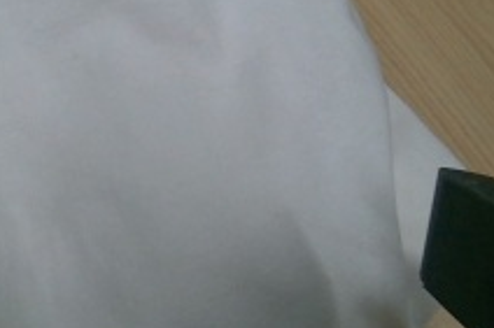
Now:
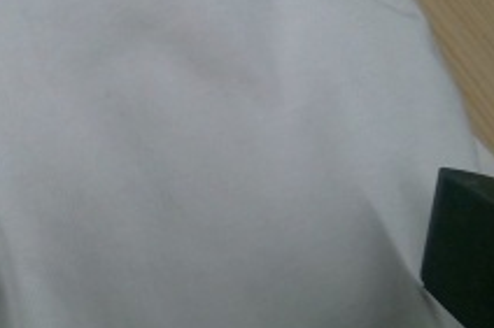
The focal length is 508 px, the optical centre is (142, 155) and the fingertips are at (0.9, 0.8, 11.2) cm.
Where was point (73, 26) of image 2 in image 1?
[44, 0]
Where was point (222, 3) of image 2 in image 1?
out of view
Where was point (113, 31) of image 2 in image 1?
[77, 3]
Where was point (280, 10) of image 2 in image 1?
out of view
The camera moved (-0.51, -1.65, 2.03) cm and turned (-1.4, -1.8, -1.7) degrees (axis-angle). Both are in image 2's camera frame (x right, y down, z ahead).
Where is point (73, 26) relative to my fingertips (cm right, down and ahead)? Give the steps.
Same point in image 1: (44, 0)
Lens distortion: small
Without the rotation = (44, 0) rotated by (1.4, 1.8, 1.7) degrees = (65, -15)
Parallax in y = -15 - 26 = -41 px
Pixels from centre = -15 - 155 = -170 px
Depth = (focal length * move down - pixels from centre * move ahead) / parallax = (508 * (-1.65) - (-170) * 2.03) / (-41) = (-838.2 - (-345.1)) / (-41) = -493.1 / (-41) = 12.0 cm
Right of the camera = (x - centre x) * depth / focal length = (73 - 142) * 12.0 / 508 = -1.6 cm
Down from the camera = (y - centre y) * depth / focal length = (26 - 155) * 12.0 / 508 = -3.0 cm
Offset = (right, down, depth) - fingertips = (-1.6, -3.0, 12.0) - (0.9, 0.8, 11.2) = (-2.5, -3.8, 0.8) cm
If I closed now, would that point be between the fingertips? no
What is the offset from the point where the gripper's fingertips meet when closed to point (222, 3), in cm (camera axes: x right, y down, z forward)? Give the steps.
Same point in image 1: out of view, so can't triangulate
Estimated depth ≈ 12.1 cm
Right of the camera = (x - centre x) * depth / focal length = (222 - 142) * 12.1 / 508 = 1.9 cm
Down from the camera = (y - centre y) * depth / focal length = (3 - 155) * 12.1 / 508 = -3.6 cm
Offset = (right, down, depth) - fingertips = (1.9, -3.6, 12.1) - (0.9, 0.8, 11.2) = (1.0, -4.4, 0.9) cm
If I closed now, would that point be between the fingertips? no
